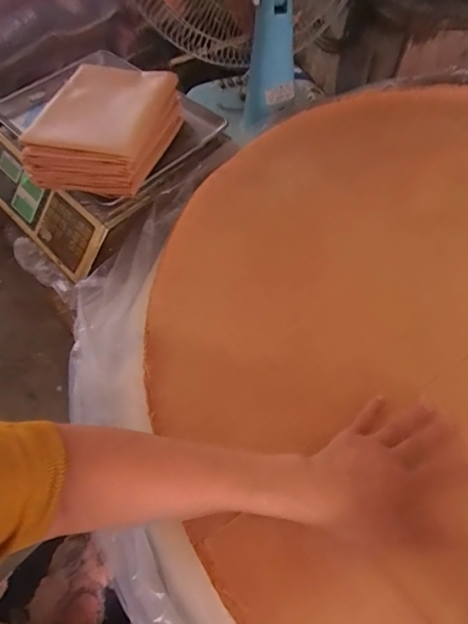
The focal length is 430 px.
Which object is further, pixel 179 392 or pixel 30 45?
pixel 30 45

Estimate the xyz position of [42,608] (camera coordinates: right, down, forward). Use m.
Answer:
(-0.195, 0.302, 0.440)

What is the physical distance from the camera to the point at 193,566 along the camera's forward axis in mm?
399

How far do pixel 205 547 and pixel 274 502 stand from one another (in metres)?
0.085

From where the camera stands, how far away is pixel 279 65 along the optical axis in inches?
25.54

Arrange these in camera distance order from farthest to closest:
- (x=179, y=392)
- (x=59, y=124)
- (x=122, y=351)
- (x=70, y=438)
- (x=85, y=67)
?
(x=85, y=67)
(x=59, y=124)
(x=122, y=351)
(x=179, y=392)
(x=70, y=438)

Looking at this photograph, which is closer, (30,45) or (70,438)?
(70,438)

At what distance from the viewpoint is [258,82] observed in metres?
0.664

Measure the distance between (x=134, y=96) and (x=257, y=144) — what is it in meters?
0.184

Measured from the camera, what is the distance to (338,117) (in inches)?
25.14

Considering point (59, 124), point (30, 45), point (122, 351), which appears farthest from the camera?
point (30, 45)

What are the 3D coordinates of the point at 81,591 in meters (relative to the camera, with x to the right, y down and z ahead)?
(-0.158, 0.289, 0.448)

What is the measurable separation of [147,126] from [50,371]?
70.7 centimetres

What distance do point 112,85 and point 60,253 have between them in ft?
0.819

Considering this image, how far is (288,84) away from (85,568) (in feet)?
2.327

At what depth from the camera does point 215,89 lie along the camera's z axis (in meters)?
0.842

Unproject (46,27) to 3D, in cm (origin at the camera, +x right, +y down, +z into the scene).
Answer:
(-58.6, -88.9, 135.2)

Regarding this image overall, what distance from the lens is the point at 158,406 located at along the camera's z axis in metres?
0.421

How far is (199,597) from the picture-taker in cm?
38.8

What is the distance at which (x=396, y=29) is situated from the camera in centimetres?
68.9

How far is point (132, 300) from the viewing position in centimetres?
55.0

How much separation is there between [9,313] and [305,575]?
3.496 feet

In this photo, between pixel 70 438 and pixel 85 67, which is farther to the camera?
pixel 85 67
